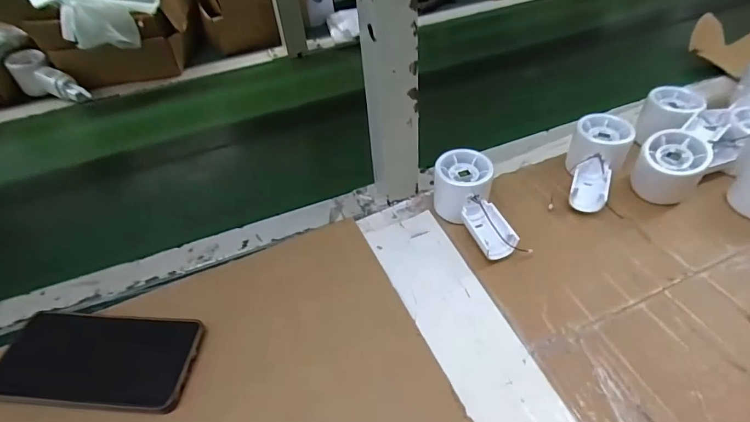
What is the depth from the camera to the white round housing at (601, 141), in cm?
46.0
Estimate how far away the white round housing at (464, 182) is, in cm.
43.0
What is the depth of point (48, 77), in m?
0.672
